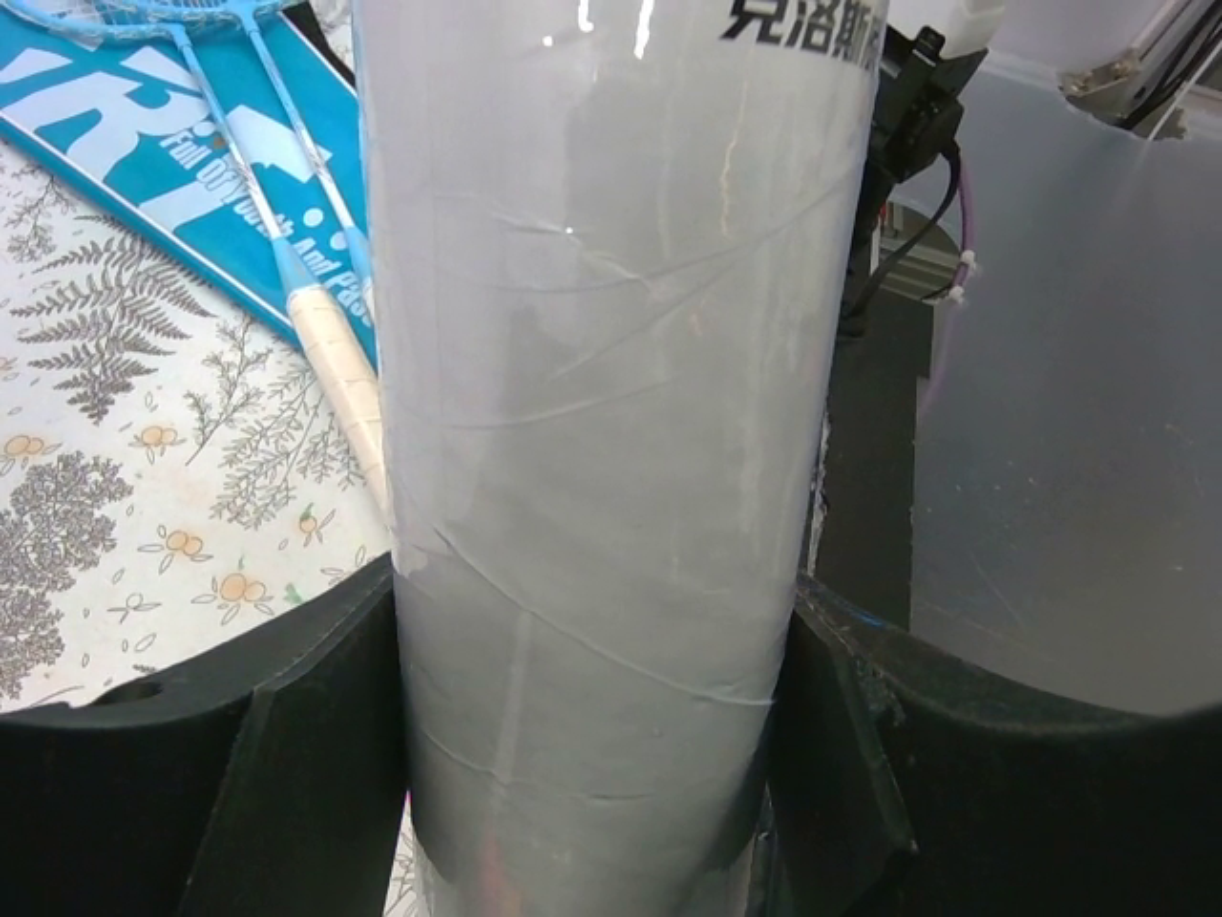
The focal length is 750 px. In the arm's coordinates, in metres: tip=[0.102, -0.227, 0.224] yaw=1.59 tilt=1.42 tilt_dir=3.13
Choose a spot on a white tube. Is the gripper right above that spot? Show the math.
White tube: pixel (613, 182)
Spot straight below the gripper: (589, 556)
Gap right in the picture ≈ -0.011 m, ignoring height (the point only appears right of the landing spot because of the viewpoint)
Gap up in the picture ≈ -0.004 m
Picture right, in the arm's axes = (cos(yaw), sin(yaw)) = (cos(1.59), sin(1.59)) = (-0.019, 1.000)
Picture up, in the arm's axes = (-sin(yaw), cos(yaw)) = (-1.000, -0.019)
Move = gap right · picture right + gap up · picture up = -0.011 · (-0.019, 1.000) + (-0.004) · (-1.000, -0.019) = (0.004, -0.011) m
Goal = tip + move = (0.102, -0.227) + (0.004, -0.011) = (0.106, -0.238) m
Distance to move = √(0.004² + (-0.011)²) = 0.012 m
Lined up (within 0.02 m)? 0.012 < 0.02, so yes
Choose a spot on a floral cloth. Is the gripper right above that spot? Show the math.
Floral cloth: pixel (184, 501)
Spot straight below the gripper: (589, 556)
Gap right in the picture ≈ -0.166 m
Gap up in the picture ≈ 0.106 m
Picture right, in the arm's axes = (cos(yaw), sin(yaw)) = (cos(1.59), sin(1.59)) = (-0.019, 1.000)
Picture up, in the arm's axes = (-sin(yaw), cos(yaw)) = (-1.000, -0.019)
Move = gap right · picture right + gap up · picture up = -0.166 · (-0.019, 1.000) + 0.106 · (-1.000, -0.019) = (-0.103, -0.168) m
Goal = tip + move = (0.102, -0.227) + (-0.103, -0.168) = (-0.001, -0.395) m
Distance to move = √((-0.103)² + (-0.168)²) = 0.197 m
Lined up (within 0.02 m)? 0.197 ≥ 0.02, so no
